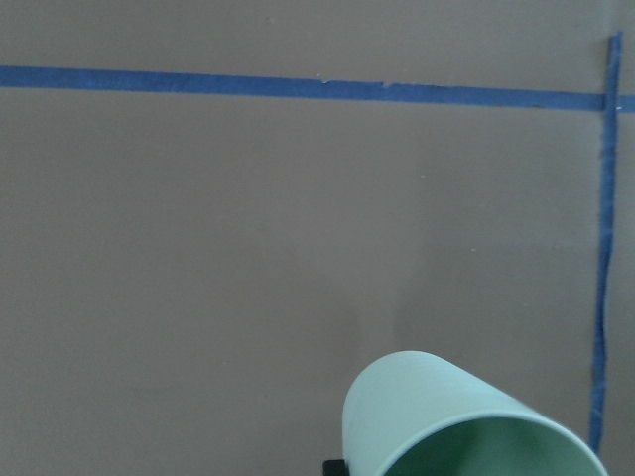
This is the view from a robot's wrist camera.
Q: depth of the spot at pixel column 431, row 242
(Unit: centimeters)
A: Its depth is about 24.9cm.
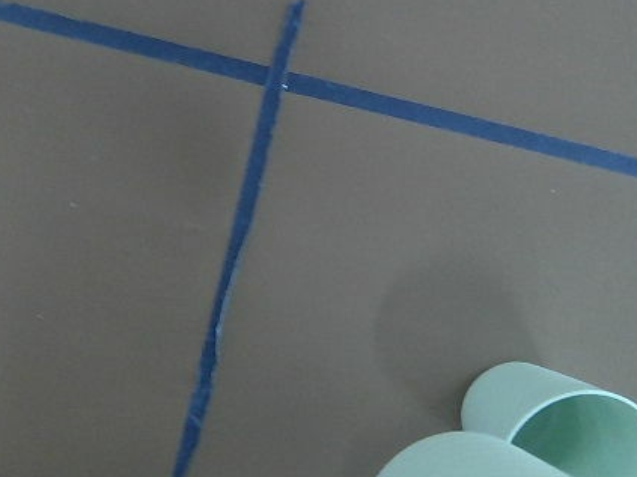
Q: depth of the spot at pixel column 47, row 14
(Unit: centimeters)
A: Its depth is about 33.4cm.
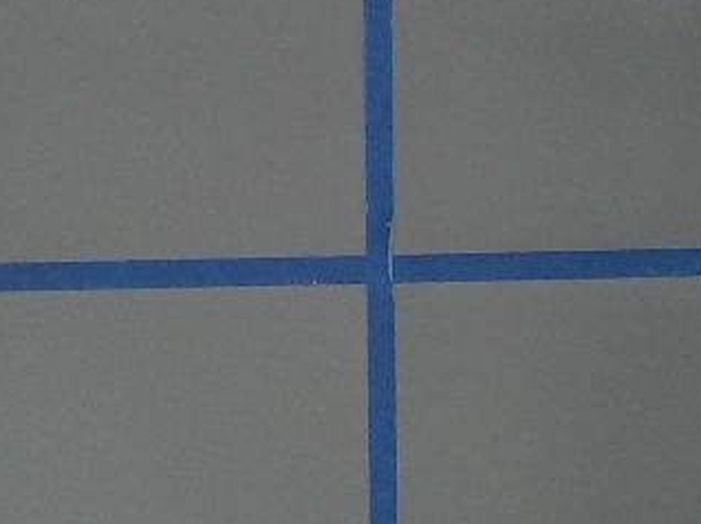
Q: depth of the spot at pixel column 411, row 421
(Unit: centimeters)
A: Its depth is about 36.2cm.
